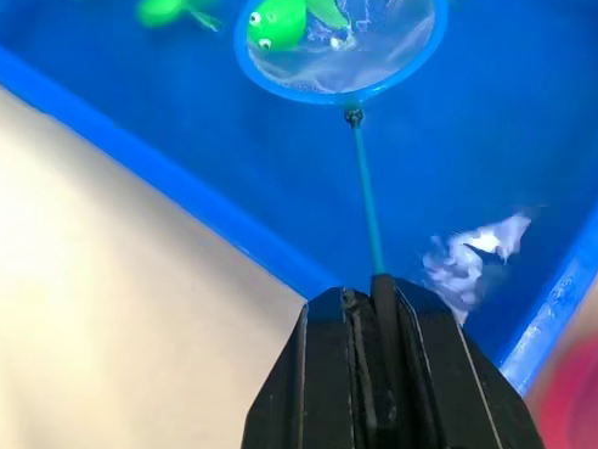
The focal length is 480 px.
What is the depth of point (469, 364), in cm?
6.5
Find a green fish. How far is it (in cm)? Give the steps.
Location: (277, 22)
Endpoints: (251, 15), (337, 7)
Size in pixels = sqrt((337 - 251)^2 + (15 - 7)^2) = 86 px
True size ≈ 3.2 cm
Depth = focal length * true size / size in pixels = 480 * 3.2 / 86 = 17.9 cm
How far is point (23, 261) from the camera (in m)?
0.216
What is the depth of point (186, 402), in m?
0.196
